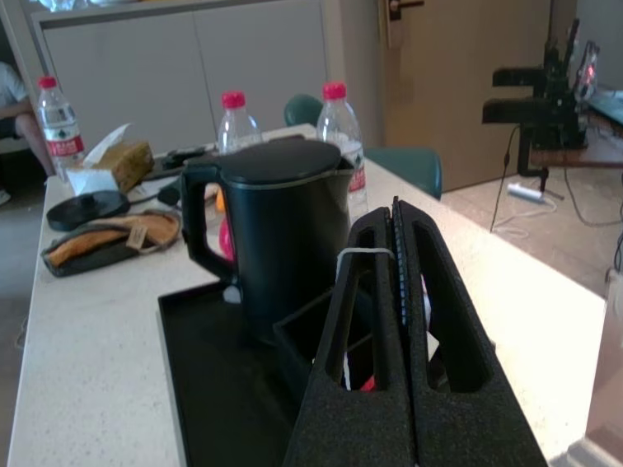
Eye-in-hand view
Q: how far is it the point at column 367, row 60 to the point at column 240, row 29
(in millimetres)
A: Approx. 699 mm.
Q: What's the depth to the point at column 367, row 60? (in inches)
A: Approx. 98.7 in.
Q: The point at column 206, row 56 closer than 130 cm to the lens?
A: No.
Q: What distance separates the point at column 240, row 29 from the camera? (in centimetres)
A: Approx. 205.2 cm.
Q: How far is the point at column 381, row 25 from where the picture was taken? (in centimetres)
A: Approx. 240.5 cm.
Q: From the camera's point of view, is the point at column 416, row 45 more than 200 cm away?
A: Yes.
